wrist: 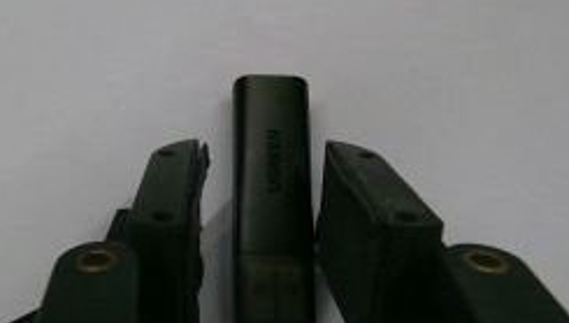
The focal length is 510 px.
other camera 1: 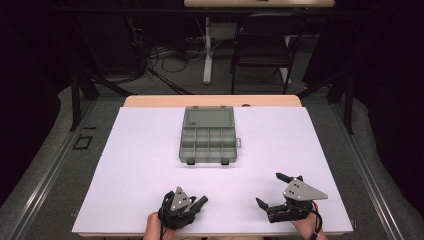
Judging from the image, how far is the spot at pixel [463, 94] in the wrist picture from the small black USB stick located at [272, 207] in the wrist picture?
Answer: about 69 mm
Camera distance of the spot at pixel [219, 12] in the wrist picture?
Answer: about 146 mm
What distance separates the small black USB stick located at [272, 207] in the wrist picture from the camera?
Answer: about 101 mm
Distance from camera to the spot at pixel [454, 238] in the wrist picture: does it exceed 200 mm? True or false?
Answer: false
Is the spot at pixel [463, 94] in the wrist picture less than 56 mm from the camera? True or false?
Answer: false
